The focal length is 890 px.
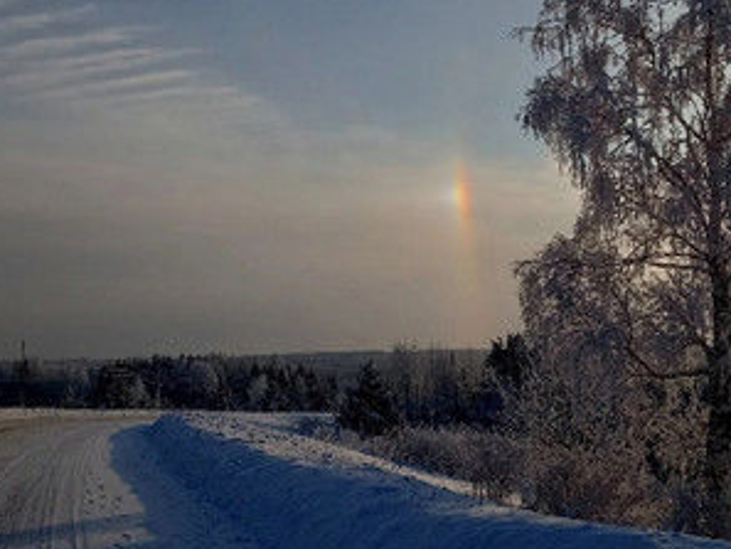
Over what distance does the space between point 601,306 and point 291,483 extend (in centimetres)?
519

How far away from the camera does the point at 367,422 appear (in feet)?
152

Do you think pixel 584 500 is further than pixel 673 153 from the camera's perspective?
No

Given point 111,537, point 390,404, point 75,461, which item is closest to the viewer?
point 111,537

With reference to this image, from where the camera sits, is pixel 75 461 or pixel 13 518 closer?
pixel 13 518

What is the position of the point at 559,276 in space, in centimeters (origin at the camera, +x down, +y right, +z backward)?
(2, 293, -1345)

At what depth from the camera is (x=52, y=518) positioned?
11.8m

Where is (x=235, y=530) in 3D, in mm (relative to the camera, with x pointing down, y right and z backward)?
(3144, -1613, -11242)

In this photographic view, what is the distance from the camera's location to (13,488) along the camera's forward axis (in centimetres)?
1479

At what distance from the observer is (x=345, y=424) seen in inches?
1883

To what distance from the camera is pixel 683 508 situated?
10901 millimetres

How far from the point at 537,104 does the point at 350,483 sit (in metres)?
6.36

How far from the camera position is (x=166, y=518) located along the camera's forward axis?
39.7 feet

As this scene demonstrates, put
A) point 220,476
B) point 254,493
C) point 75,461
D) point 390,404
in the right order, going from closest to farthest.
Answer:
1. point 254,493
2. point 220,476
3. point 75,461
4. point 390,404

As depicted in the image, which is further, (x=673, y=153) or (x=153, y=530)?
(x=673, y=153)

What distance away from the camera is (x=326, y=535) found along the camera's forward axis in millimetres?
9528

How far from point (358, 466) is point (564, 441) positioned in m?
4.01

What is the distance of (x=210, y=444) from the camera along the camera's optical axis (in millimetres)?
20426

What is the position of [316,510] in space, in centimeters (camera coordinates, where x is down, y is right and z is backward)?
(273, -57, -1059)

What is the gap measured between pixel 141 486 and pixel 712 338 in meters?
9.74

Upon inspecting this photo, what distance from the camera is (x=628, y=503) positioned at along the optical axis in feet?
36.1

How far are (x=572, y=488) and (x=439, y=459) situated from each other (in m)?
13.0

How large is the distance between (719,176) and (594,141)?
1.82m
